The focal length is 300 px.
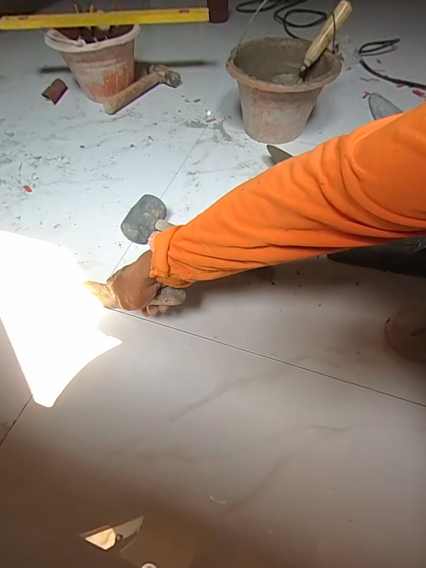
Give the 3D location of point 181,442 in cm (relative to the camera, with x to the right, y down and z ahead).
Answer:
(-4.2, 21.0, 39.6)

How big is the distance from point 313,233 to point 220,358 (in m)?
0.272

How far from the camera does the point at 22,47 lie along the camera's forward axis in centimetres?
113.0

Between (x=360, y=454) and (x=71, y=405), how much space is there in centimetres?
39.6

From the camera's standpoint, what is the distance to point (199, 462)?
38.1 centimetres

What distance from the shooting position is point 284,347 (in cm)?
46.7

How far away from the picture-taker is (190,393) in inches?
17.05

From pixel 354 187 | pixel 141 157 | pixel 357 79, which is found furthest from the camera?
pixel 357 79

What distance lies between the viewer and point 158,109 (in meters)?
0.924

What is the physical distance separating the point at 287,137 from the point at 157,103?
448 millimetres

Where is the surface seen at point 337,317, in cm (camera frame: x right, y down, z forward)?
(20.8, 5.6, 49.8)

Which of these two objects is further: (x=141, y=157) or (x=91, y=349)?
(x=141, y=157)

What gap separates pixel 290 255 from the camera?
275 mm

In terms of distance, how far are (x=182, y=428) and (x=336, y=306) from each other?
12.41 inches

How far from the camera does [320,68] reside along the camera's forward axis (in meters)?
0.744

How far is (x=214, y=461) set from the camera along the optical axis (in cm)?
38.3

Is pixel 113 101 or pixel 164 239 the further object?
pixel 113 101

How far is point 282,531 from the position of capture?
1.116 ft

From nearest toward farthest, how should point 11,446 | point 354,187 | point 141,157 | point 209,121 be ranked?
point 354,187
point 11,446
point 141,157
point 209,121

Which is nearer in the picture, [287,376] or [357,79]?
[287,376]

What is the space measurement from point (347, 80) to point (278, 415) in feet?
3.561

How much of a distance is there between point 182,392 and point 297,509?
0.652 feet

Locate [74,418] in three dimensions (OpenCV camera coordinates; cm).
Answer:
(-19.3, 18.7, 41.5)
